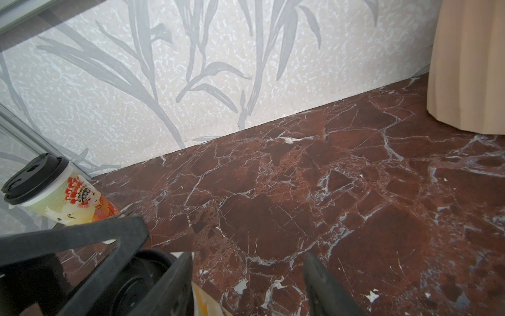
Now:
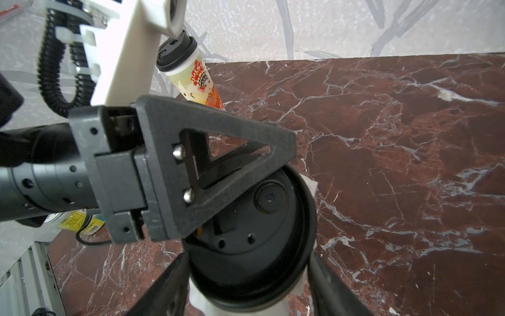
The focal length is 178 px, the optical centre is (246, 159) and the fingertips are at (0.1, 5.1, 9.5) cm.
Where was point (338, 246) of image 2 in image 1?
[275, 294]
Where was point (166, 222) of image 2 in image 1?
out of view
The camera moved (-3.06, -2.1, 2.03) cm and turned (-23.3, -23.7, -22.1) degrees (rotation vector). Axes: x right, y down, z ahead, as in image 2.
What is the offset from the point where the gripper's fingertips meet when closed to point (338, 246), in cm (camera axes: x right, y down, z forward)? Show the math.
Same point in image 1: (275, 294)
Lens distortion: small, but non-square pixels can throw off triangulation
Depth ~ 23.3 cm
Right of the camera ~ 12.1 cm
Down from the camera ~ 10.7 cm
From the fingertips = (right, down, depth) - fingertips = (12.1, 10.7, 23.3) - (0.1, 5.1, 9.5) = (12.0, 5.6, 13.8) cm
Between the fingers? no
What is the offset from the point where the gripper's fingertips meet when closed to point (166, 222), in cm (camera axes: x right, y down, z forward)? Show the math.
Same point in image 1: out of view, so can't triangulate
Depth ~ 8.3 cm
Right of the camera ~ -3.8 cm
Down from the camera ~ 2.7 cm
From the fingertips = (right, down, depth) - fingertips = (-3.8, 2.7, 8.3) - (0.1, 5.1, 9.5) = (-3.9, -2.4, -1.2) cm
Between the fingers? no
